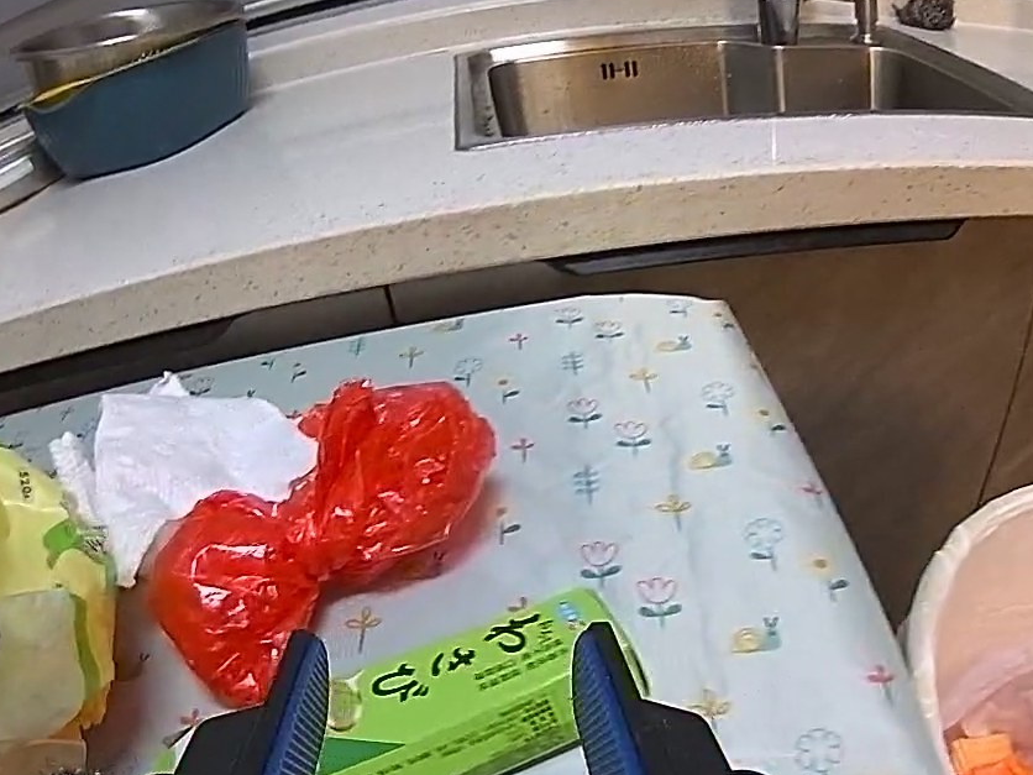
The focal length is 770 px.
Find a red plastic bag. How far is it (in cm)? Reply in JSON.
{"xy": [242, 571], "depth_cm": 27.5}
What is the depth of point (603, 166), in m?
0.453
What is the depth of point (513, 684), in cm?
23.1
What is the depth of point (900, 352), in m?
0.511
